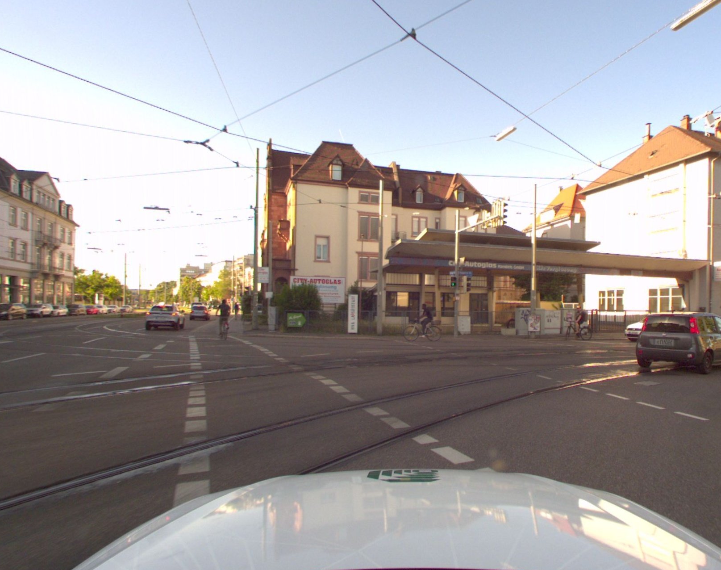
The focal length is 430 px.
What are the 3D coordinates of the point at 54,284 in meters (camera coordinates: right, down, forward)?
(-42.01, 0.10, 64.23)

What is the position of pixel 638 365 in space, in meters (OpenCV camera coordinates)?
(7.39, 2.10, 10.77)

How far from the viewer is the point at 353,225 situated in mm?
42476

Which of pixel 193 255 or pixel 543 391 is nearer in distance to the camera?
pixel 543 391

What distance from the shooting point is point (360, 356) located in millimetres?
13119

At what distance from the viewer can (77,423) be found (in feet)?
18.2

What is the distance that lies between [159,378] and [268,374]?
2.17 m

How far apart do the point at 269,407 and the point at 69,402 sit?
3.10m

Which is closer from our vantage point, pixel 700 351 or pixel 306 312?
pixel 700 351

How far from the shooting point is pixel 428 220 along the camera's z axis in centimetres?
5080

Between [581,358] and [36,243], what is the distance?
6610cm

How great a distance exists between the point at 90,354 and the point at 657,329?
1577 cm

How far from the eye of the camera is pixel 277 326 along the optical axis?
89.5 feet

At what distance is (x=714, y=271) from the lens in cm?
2814

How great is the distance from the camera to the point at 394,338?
68.8ft

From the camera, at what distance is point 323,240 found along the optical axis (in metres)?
42.4

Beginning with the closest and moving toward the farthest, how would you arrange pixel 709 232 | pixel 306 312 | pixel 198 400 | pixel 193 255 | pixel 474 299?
pixel 198 400 → pixel 306 312 → pixel 709 232 → pixel 474 299 → pixel 193 255

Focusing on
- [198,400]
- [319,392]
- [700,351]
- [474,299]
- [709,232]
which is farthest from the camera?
[474,299]

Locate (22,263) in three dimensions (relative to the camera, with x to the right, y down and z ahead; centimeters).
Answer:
(-3990, -234, 5551)

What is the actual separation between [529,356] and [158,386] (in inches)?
404

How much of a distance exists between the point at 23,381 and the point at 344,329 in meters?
16.0

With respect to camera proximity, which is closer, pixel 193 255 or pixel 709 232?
pixel 709 232

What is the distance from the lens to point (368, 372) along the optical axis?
962cm
